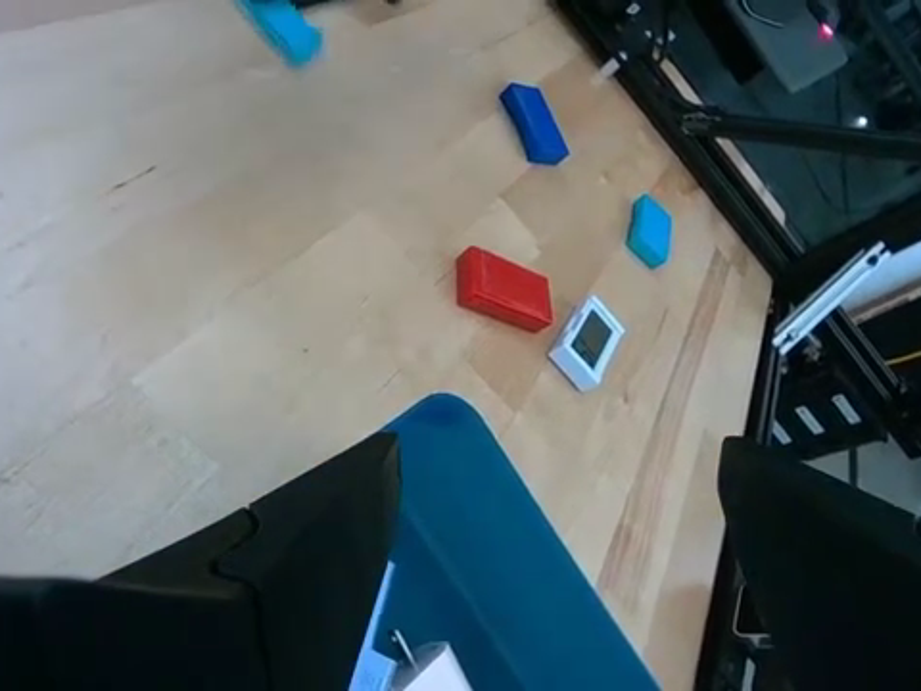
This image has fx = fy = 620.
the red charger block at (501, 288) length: 64 millimetres
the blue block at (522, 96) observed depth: 476 millimetres
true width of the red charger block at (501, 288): 36 millimetres
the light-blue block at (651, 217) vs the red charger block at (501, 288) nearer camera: The red charger block
